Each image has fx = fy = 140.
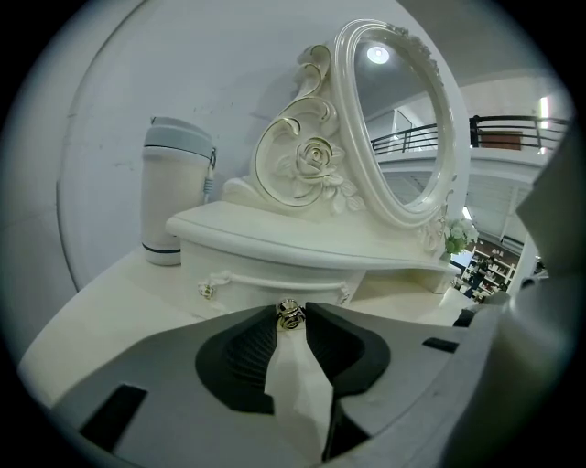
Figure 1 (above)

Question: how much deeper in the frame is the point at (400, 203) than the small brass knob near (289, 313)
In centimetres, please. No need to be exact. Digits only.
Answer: 16

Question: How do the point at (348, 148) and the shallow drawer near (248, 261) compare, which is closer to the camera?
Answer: shallow drawer near (248, 261)

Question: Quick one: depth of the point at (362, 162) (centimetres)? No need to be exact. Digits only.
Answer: 21

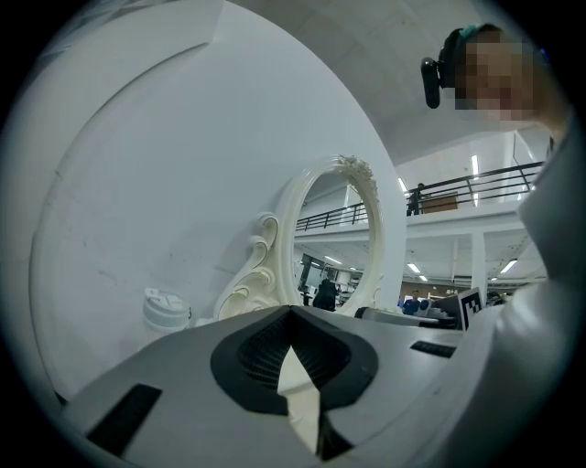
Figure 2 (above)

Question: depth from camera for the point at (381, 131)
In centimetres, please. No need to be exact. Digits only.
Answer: 321

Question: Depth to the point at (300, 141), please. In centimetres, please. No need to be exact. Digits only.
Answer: 47

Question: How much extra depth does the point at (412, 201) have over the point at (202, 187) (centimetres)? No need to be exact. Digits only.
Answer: 249

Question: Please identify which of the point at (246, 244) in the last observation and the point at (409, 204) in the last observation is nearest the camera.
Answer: point at (246, 244) in the last observation

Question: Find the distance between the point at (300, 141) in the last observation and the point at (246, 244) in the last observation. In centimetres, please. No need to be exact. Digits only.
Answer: 43

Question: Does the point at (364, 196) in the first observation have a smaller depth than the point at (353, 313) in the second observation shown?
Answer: Yes

